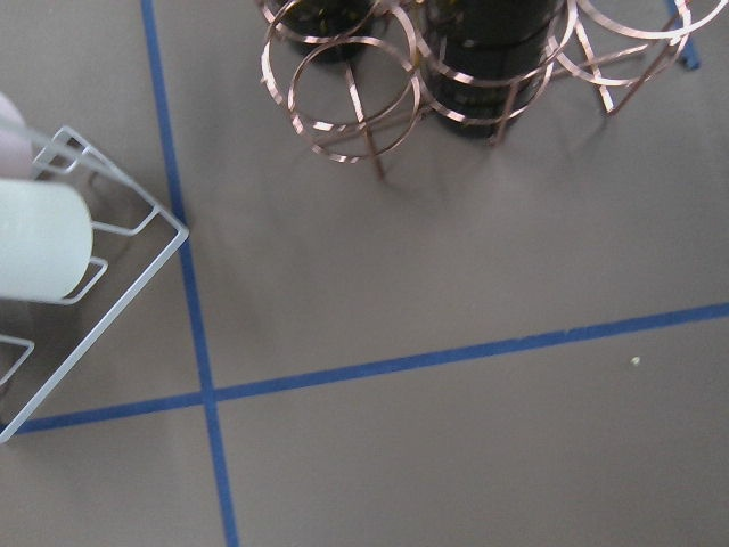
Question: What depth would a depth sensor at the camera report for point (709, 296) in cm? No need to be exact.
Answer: 37 centimeters

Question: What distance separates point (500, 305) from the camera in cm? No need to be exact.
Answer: 39 centimeters

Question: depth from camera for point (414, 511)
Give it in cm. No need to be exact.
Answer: 38 centimeters

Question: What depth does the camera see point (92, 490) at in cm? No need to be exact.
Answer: 40 centimeters

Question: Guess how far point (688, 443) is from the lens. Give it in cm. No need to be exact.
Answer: 36 centimeters

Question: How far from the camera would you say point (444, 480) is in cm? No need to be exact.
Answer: 38 centimeters

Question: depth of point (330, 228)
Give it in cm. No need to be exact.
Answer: 40 centimeters

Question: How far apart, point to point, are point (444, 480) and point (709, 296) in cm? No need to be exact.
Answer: 23 centimeters

